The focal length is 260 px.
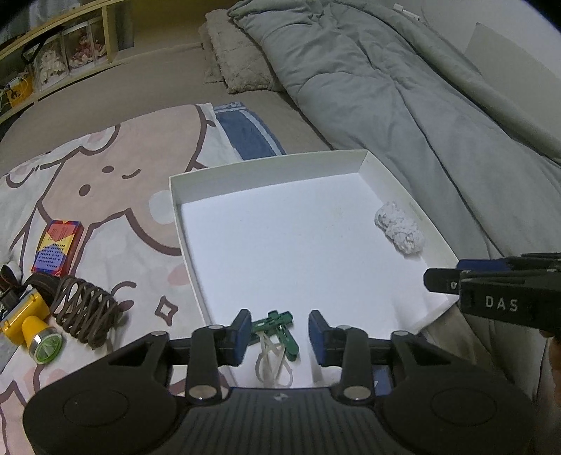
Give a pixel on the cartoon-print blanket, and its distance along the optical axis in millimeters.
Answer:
(105, 174), 351 millimeters

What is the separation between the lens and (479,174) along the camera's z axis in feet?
0.91

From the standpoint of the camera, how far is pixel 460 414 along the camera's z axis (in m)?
0.04

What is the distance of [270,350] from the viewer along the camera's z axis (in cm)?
24.8

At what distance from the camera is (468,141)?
29.5cm

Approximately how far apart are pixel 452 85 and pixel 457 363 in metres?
0.69

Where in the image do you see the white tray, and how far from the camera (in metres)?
(266, 168), 0.343 metres

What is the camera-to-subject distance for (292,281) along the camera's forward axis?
0.30 m

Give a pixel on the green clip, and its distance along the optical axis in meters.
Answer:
[276,327], 0.245 meters

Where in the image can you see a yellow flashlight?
(33,327)

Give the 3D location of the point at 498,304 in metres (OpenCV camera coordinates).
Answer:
(0.101, 0.022, 0.090)

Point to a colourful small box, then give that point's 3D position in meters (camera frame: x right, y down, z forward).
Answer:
(58, 246), at (-0.302, -0.014, 0.261)

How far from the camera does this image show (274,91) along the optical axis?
60.0 centimetres

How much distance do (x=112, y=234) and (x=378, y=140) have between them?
424 millimetres

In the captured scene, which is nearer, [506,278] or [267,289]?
[506,278]

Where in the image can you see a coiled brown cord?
(86, 308)

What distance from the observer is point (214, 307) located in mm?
267

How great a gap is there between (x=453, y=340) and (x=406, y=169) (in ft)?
0.84

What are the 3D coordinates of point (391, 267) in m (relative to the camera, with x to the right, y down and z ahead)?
(0.148, 0.015, 0.332)

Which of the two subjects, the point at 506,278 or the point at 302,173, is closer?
the point at 506,278

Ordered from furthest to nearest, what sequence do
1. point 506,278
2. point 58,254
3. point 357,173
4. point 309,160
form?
point 357,173, point 309,160, point 58,254, point 506,278

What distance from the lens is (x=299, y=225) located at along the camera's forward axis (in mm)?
342

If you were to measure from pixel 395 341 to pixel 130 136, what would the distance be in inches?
20.25
